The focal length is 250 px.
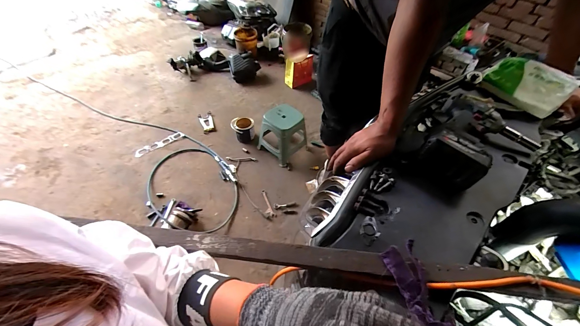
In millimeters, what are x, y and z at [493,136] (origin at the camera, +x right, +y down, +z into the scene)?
(477, -62, 595)

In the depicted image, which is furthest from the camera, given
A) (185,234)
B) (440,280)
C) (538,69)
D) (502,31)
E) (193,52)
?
(193,52)

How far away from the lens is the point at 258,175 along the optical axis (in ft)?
5.950

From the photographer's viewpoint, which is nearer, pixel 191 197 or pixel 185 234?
pixel 185 234

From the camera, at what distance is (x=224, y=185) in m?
1.766

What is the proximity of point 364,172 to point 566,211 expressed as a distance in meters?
0.350

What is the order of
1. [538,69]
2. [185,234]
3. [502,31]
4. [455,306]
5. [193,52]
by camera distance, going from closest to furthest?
[185,234] → [455,306] → [538,69] → [502,31] → [193,52]

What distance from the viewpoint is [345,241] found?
434 mm

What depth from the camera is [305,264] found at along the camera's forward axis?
0.394 metres

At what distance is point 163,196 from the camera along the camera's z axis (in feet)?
5.470

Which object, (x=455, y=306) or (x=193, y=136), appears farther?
(x=193, y=136)

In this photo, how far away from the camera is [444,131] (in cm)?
48.4

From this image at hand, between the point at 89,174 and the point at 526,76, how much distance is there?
7.586ft

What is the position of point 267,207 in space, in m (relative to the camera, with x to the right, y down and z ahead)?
(-0.146, 0.291, 1.661)

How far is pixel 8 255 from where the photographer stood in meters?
0.185

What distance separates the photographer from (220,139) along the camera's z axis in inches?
79.65

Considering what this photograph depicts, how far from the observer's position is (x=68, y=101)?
2220 mm

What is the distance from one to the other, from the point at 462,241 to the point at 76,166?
227.6cm

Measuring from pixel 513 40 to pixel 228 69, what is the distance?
227.9cm

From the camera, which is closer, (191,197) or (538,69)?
(538,69)

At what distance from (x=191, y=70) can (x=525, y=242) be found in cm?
277.0

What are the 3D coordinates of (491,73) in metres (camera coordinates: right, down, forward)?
(0.558, -0.247, 0.701)

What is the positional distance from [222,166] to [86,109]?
1350mm
